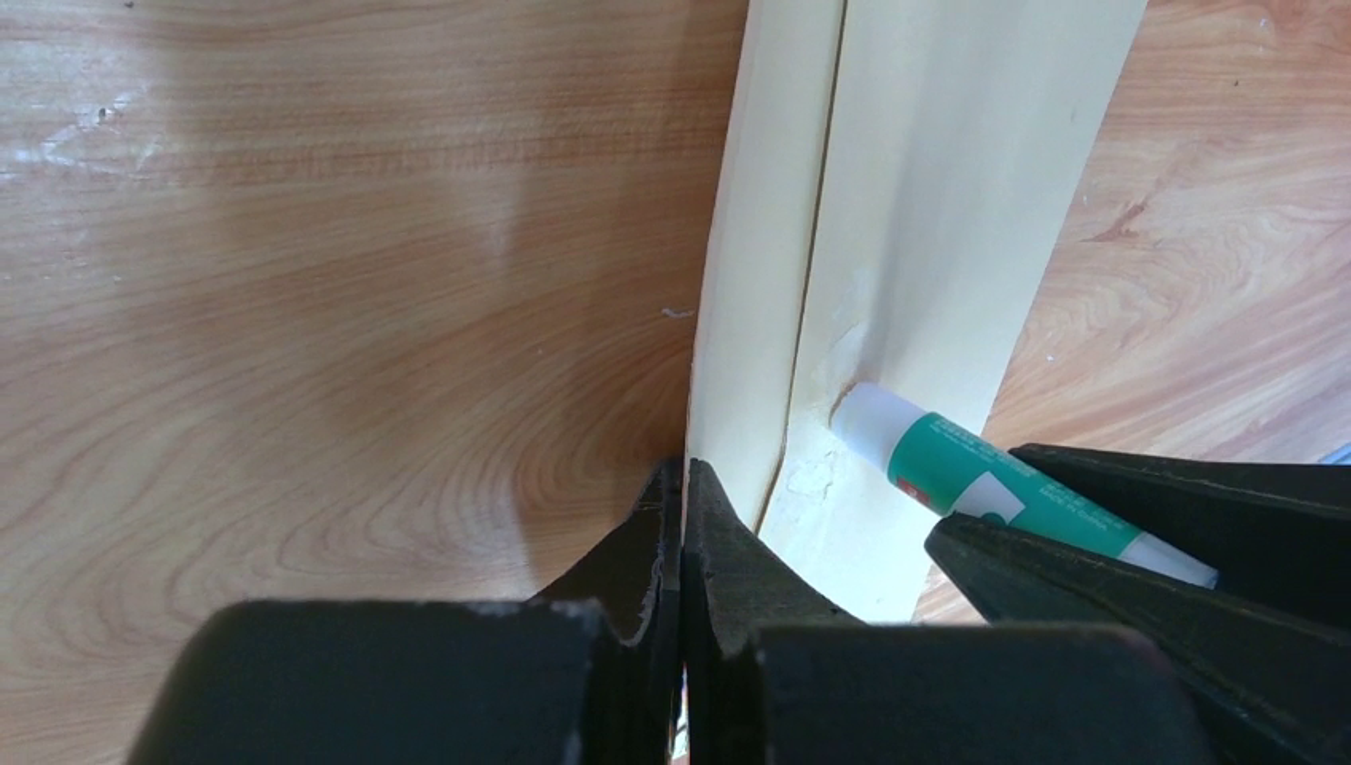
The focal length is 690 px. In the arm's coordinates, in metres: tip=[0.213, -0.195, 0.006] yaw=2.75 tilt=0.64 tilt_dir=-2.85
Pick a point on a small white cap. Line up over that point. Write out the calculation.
Small white cap: at (875, 415)
Where the gripper would land: (672, 461)
Error right in the picture ≈ 0.047 m
Error up in the picture ≈ 0.005 m
Picture right, in the arm's axes = (cos(yaw), sin(yaw)) = (cos(2.75), sin(2.75)) = (-0.924, 0.382)
Picture up, in the arm's axes = (-sin(yaw), cos(yaw)) = (-0.382, -0.924)
Move = error right × picture right + error up × picture up = 0.047 × (-0.924, 0.382) + 0.005 × (-0.382, -0.924) = (-0.045, 0.013) m
New position = tip + move = (0.213, -0.195) + (-0.045, 0.013) = (0.168, -0.182) m
Length of the move = √((-0.045)² + 0.013²) = 0.047 m
Lined up already (within 0.02 m)? 0.047 ≥ 0.02, so no
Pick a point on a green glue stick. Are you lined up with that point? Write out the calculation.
Green glue stick: at (969, 478)
Where the gripper would land: (672, 461)
Error right in the picture ≈ 0.047 m
Error up in the picture ≈ 0.003 m
Picture right, in the arm's axes = (cos(yaw), sin(yaw)) = (cos(2.75), sin(2.75)) = (-0.924, 0.382)
Picture up, in the arm's axes = (-sin(yaw), cos(yaw)) = (-0.382, -0.924)
Move = error right × picture right + error up × picture up = 0.047 × (-0.924, 0.382) + 0.003 × (-0.382, -0.924) = (-0.045, 0.015) m
New position = tip + move = (0.213, -0.195) + (-0.045, 0.015) = (0.168, -0.180) m
Length of the move = √((-0.045)² + 0.015²) = 0.047 m
Lined up (within 0.02 m)? 0.047 ≥ 0.02, so no
